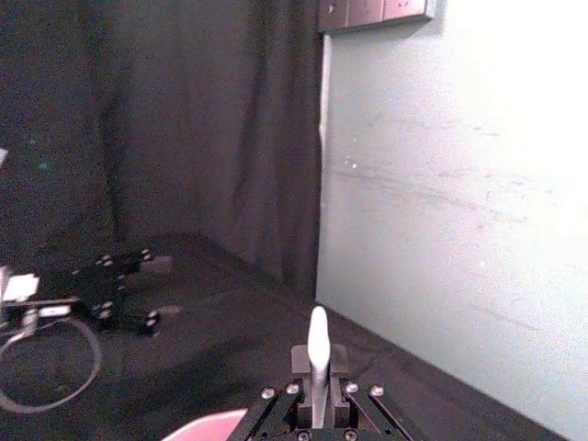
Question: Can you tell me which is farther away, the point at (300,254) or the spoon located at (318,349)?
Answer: The point at (300,254).

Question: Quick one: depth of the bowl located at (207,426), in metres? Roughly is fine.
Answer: It's about 0.28 metres away.

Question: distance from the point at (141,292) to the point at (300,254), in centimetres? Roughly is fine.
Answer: Roughly 44 centimetres.

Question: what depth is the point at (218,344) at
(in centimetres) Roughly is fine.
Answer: Close to 47 centimetres.

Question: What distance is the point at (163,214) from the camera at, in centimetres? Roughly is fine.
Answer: I'd estimate 84 centimetres.

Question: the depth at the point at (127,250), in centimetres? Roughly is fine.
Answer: Looks like 77 centimetres.

